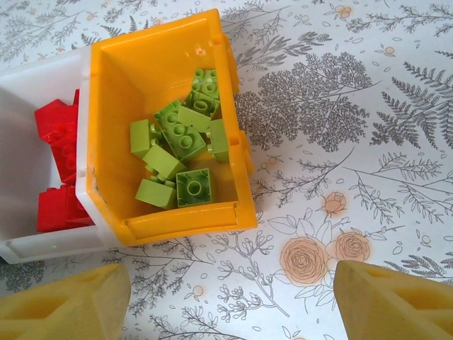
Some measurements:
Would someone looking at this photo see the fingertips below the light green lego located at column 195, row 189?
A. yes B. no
A. yes
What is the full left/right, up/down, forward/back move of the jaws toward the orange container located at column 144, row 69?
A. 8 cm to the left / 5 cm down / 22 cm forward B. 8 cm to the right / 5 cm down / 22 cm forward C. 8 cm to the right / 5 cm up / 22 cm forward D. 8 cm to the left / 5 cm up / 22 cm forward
D. 8 cm to the left / 5 cm up / 22 cm forward
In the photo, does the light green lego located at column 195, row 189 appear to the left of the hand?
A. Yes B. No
A. Yes
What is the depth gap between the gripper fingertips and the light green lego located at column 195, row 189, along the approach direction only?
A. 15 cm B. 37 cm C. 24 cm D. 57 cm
A. 15 cm
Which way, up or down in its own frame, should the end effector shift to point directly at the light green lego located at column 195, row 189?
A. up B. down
B. down
